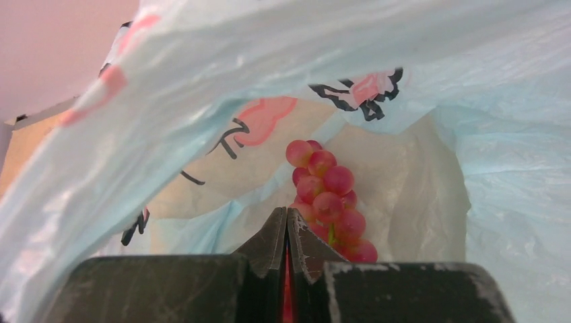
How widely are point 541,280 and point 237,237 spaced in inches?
7.37

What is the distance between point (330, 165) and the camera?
187mm

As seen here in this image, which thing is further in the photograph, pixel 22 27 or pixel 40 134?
pixel 40 134

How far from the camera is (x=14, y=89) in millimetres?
415

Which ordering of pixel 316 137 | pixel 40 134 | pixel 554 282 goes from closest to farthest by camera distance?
pixel 554 282 → pixel 316 137 → pixel 40 134

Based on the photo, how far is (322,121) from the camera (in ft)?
0.73

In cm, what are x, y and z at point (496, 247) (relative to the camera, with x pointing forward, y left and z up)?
(15.6, -11.1, -4.4)

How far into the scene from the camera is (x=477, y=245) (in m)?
0.16

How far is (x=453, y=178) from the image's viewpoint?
17.5cm

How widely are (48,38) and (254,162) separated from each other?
0.29m

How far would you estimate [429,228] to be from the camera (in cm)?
17.3

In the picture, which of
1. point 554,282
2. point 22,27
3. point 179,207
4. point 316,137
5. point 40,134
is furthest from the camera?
point 40,134

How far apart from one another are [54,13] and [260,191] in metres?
0.29

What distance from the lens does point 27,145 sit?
0.42m

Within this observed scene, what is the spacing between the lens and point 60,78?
392mm

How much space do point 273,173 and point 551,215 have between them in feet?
0.56

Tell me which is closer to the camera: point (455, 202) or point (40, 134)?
point (455, 202)

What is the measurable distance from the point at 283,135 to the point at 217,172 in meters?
0.07

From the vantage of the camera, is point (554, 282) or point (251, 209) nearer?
point (554, 282)

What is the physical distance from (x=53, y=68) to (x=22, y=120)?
175 mm

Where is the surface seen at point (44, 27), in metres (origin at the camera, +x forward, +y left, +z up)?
(0.312, 0.266, 0.149)

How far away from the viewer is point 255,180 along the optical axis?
0.24 metres

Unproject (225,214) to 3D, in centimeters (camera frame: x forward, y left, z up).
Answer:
(23.7, 5.3, -4.0)
